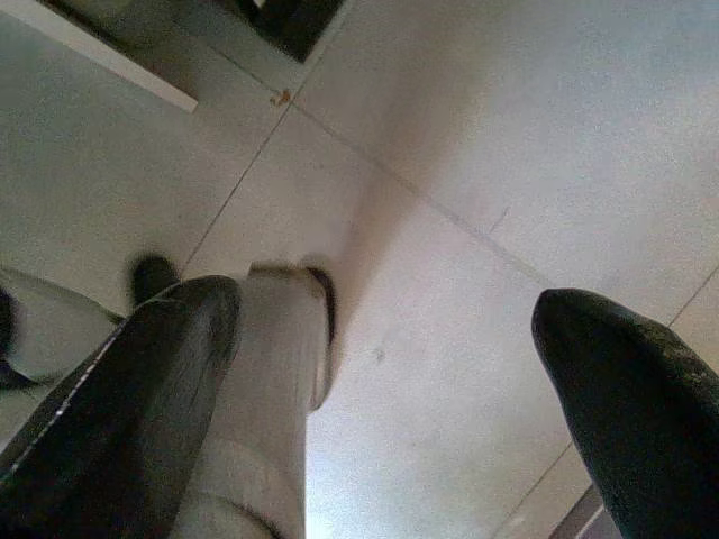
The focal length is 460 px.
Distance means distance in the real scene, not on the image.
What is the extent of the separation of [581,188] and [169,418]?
24.02 inches

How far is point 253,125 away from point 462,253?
1.060 feet

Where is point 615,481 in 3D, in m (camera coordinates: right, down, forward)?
(0.042, 0.036, 0.075)

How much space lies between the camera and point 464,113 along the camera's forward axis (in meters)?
0.576

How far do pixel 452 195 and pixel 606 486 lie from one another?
1.755ft

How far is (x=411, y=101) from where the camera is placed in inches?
22.77

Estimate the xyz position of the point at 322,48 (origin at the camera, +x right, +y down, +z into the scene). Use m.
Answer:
(-0.045, -0.277, 0.580)

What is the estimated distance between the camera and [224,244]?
0.615m

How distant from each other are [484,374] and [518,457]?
0.130m

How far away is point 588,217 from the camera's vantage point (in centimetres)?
58.0

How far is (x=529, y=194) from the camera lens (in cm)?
58.3

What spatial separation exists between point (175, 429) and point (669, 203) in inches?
26.13

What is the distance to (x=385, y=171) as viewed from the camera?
23.28 inches

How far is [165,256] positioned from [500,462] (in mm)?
546

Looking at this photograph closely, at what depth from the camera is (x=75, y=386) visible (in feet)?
0.205

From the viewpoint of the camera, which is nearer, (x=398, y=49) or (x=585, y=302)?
(x=585, y=302)

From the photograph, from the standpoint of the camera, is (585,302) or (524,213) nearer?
(585,302)

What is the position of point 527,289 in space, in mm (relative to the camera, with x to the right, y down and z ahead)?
(224, 33, 600)

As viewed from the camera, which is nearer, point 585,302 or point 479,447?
point 585,302

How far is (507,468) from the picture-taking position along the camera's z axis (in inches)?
24.88

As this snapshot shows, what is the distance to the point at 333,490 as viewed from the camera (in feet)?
2.121
